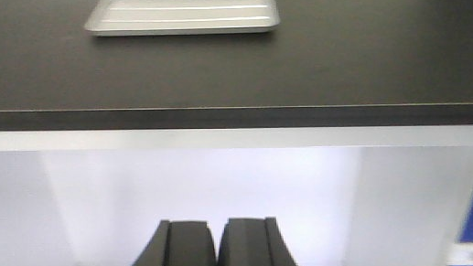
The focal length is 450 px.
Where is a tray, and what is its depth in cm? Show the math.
Pixel: (193, 11)
Opposite edges: (91, 14), (276, 9)
Span in the image = sqrt((276 - 91)**2 + (14 - 9)**2) = 185 px
True span ~ 24.3 cm
Distance = focal length * true span / span in the image = 450 * 24.3 / 185 = 59.1 cm
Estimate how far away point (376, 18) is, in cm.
57.4
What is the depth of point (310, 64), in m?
0.479
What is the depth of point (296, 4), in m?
0.625
